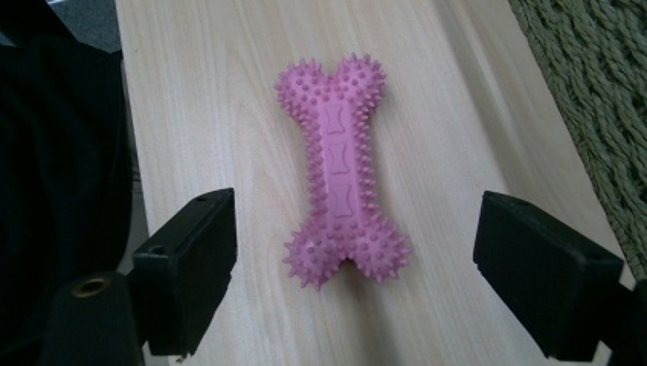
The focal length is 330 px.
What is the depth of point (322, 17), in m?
0.210
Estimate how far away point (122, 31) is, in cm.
21.8
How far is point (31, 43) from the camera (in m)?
0.306
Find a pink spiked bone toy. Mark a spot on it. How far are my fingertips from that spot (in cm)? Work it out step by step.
Where the fingertips would meet: at (349, 202), depth ≈ 11.2 cm
Pink spiked bone toy: at (347, 232), depth ≈ 15.1 cm
Ahead = object depth − fingertip depth = 15.1 − 11.2 = 3.9 cm
Right of the fingertips ≈ 0.2 cm
Down from the fingertips ≈ 1.6 cm
Distance = √(ahead² + right² + down²) = √(3.9² + 0.2² + 1.6²) = 4.2 cm
